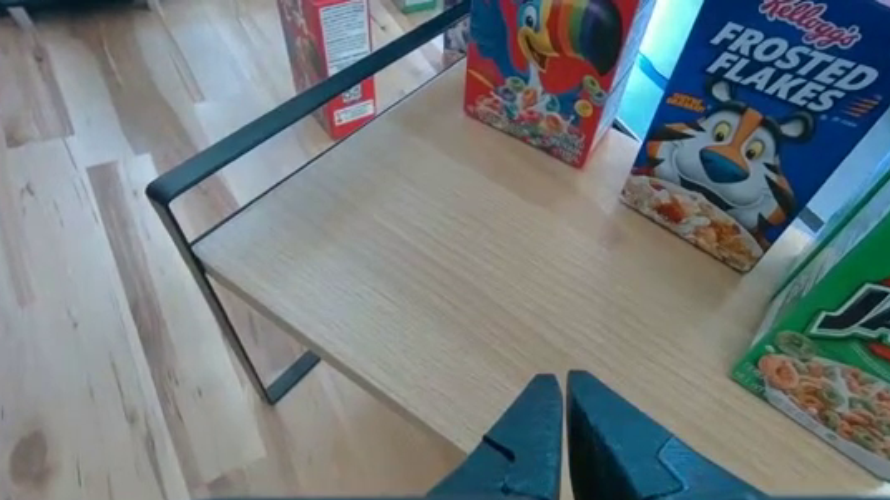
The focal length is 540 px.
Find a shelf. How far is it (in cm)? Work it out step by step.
Location: (457, 284)
Endpoints: (310, 165), (864, 470)
Size in the image = sqrt((864 - 310)**2 + (470 - 165)**2) = 632 px
Actual size ~ 26.9 cm
Depth = focal length * actual size / size in the image = 540 * 26.9 / 632 = 23.0 cm
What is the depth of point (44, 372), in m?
0.323
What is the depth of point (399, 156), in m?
0.265
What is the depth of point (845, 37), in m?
0.169
